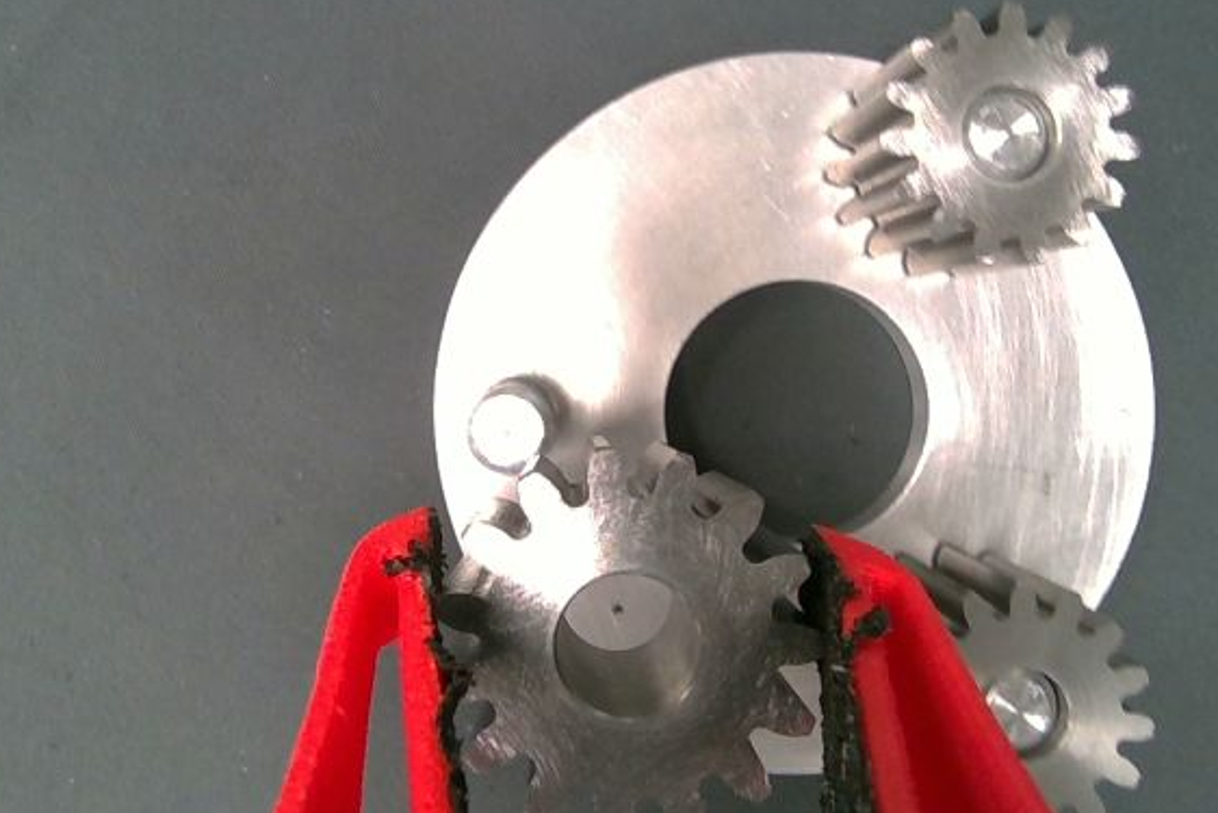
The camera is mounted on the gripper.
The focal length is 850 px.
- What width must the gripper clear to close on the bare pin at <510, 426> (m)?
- about 0.012 metres
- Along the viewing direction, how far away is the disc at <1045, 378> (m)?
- about 0.158 metres
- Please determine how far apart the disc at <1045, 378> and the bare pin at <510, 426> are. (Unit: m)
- about 0.104 metres
